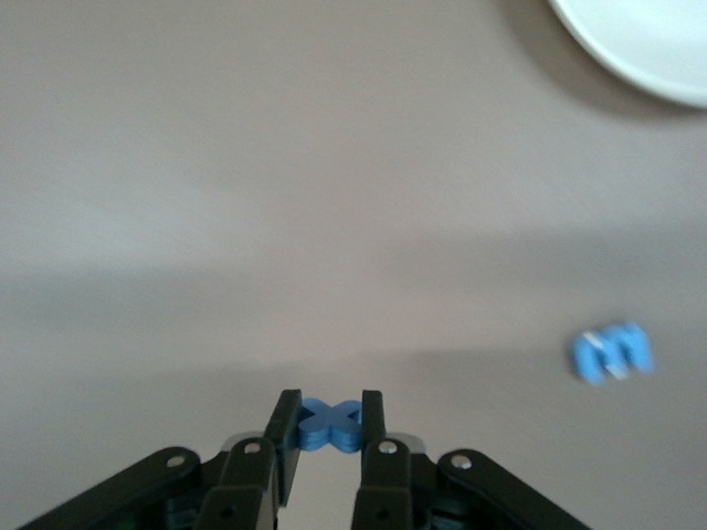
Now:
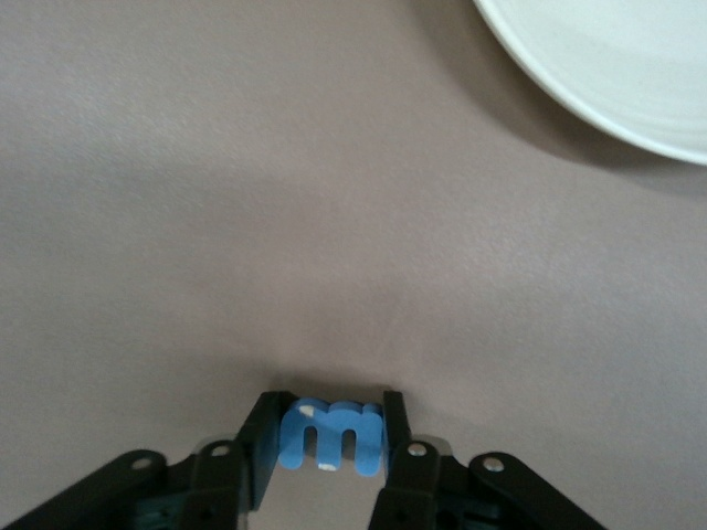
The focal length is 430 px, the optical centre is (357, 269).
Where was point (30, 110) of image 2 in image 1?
[343, 226]
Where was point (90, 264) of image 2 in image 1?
[409, 303]
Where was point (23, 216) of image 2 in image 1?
[361, 291]
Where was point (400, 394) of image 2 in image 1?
on the gripper
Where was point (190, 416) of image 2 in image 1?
[503, 372]
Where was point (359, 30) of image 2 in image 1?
[517, 96]
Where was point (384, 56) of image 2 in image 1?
[538, 105]
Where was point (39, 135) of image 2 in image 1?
[353, 238]
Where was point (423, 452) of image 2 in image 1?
on the gripper
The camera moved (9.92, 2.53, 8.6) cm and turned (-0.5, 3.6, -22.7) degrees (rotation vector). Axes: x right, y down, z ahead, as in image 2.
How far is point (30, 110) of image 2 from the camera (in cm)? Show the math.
In image 1: (343, 226)
Lens distortion: small
With the camera's turn undone = (343, 226) rotated by (0.5, -3.6, 22.7) degrees = (335, 215)
Shift in x = 335 − 30 = 305 px
Pixels from centre = 335 − 357 = -22 px
Depth = (focal length × move right − pixels from centre × move ahead) / shift = (430 × 9.92 − (-22) × 8.6) / 305 = (4265.6 − (-189.2)) / 305 = 4454.8 / 305 = 14.6 cm
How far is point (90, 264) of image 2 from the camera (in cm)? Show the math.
In image 1: (409, 303)
Lens distortion: small
With the camera's turn undone = (409, 303) rotated by (0.5, -3.6, 22.7) degrees = (366, 311)
Shift in x = 366 − 90 = 276 px
Pixels from centre = 366 − 357 = 9 px
Depth = (focal length × move right − pixels from centre × move ahead) / shift = (430 × 9.92 − 9 × 8.6) / 276 = (4265.6 − 77.4) / 276 = 4188.2 / 276 = 15.2 cm
